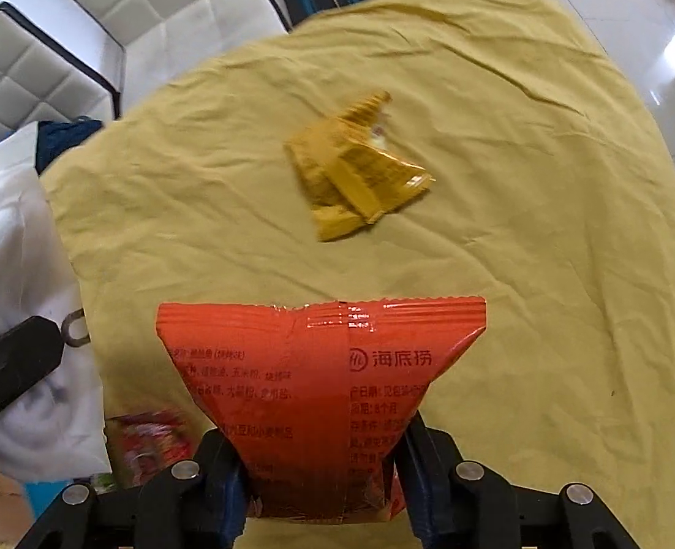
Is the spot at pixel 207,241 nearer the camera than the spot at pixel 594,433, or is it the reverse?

The spot at pixel 594,433

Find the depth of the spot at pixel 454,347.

About 8 cm

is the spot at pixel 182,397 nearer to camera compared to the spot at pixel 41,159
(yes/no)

Yes

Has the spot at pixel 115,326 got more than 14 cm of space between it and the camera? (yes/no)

Yes

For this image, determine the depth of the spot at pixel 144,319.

About 27 cm

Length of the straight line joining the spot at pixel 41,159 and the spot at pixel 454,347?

About 96 cm

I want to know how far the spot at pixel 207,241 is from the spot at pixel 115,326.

About 11 cm

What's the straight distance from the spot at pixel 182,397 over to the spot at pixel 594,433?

About 30 cm

